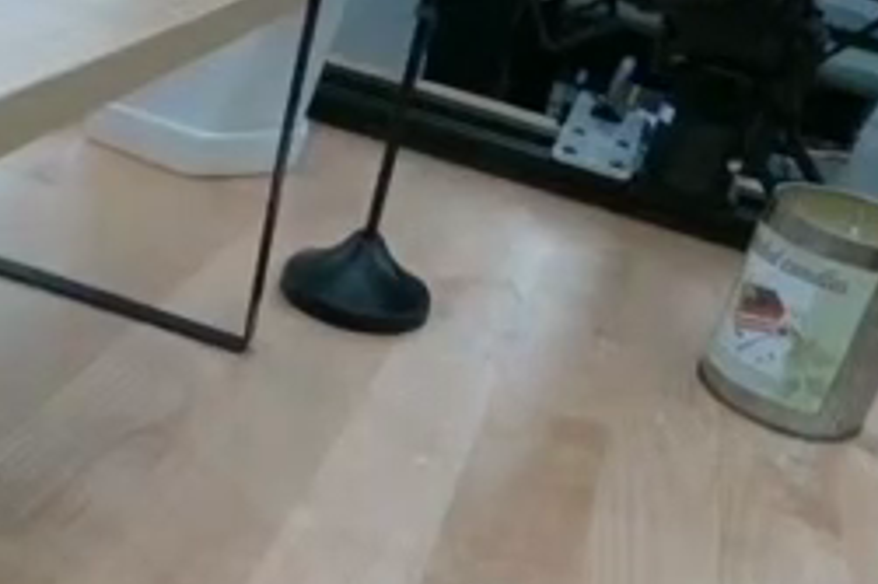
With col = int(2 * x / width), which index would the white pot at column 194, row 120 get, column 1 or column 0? column 0
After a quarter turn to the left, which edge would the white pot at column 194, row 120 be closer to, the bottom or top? bottom
